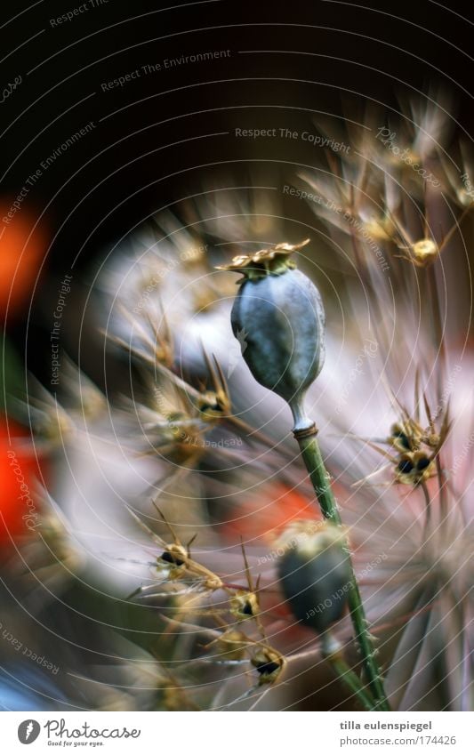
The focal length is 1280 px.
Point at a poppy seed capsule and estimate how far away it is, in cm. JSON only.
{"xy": [279, 325], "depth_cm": 30.7}
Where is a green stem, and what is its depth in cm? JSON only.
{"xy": [353, 590], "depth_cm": 31.7}
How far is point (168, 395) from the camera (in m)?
0.317
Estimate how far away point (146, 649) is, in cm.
31.7
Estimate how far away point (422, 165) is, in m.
0.317
